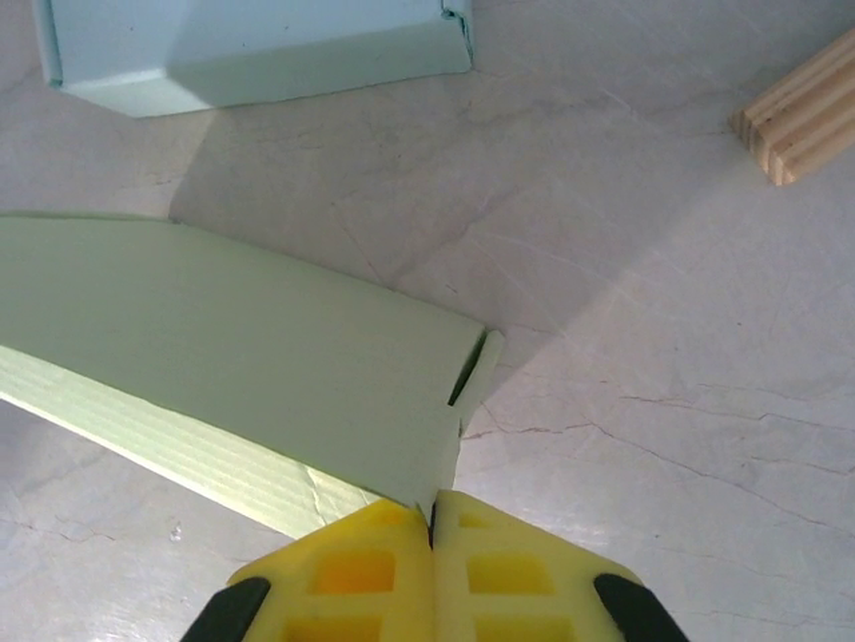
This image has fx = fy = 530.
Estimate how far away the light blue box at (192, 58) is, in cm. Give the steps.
Actual span ≈ 15.4 cm
Endpoints: (42, 58), (470, 58)
Apparent span = 470 - 42 = 428 px
Depth = focal length · actual span / apparent span = 530 · 15.4 / 428 = 19.1 cm
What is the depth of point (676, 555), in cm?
20.6
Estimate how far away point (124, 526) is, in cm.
26.3
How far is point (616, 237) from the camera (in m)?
0.194
